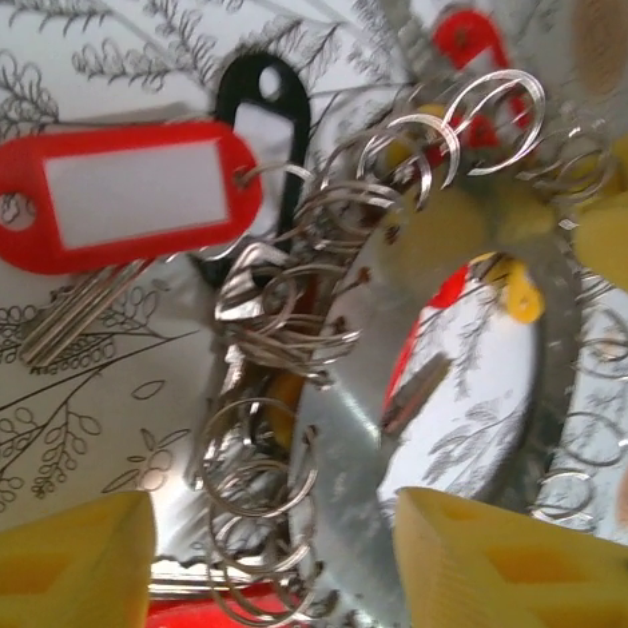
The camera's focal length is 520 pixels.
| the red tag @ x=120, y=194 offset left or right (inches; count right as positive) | -1.0 |
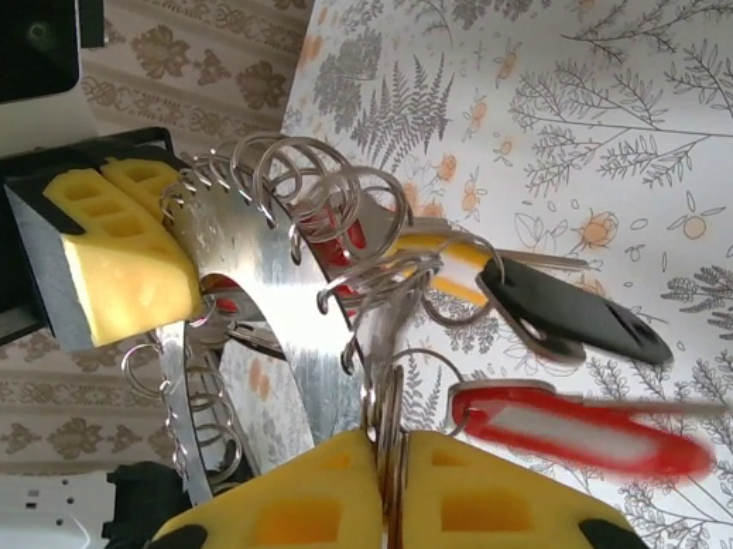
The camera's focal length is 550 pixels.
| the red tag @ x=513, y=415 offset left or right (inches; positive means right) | +1.0 |
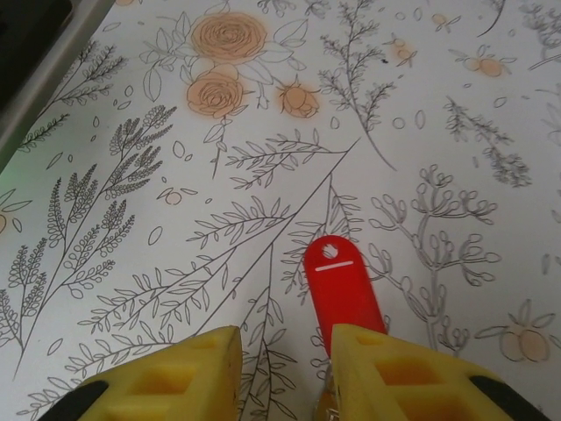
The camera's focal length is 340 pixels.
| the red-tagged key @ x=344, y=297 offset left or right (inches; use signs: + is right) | +0.8 |
